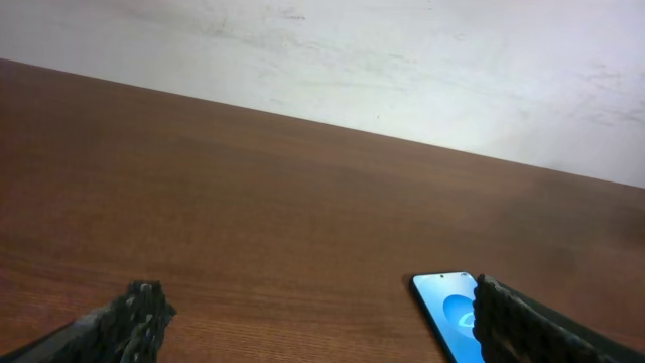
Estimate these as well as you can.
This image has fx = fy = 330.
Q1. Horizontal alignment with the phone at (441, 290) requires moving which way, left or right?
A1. Right.

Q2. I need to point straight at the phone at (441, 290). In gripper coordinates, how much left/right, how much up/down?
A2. 11.8cm right, 16.6cm down.

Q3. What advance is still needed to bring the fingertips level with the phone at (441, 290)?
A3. Around 17.2cm.

